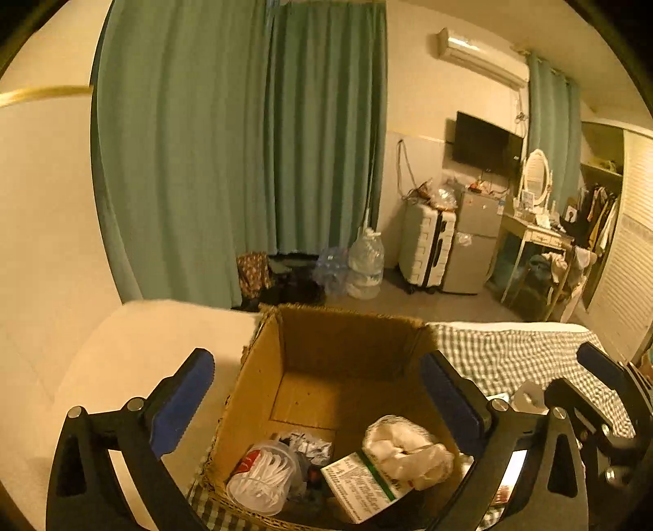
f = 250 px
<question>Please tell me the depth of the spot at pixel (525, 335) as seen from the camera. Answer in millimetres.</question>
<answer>458 mm</answer>
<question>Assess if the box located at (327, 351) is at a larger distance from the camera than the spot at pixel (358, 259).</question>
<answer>nope</answer>
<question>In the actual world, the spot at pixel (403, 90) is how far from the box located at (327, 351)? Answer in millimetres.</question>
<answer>1993 mm</answer>
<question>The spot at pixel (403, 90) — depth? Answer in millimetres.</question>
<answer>1434 mm</answer>
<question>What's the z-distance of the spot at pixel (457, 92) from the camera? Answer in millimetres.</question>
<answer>1337 mm</answer>
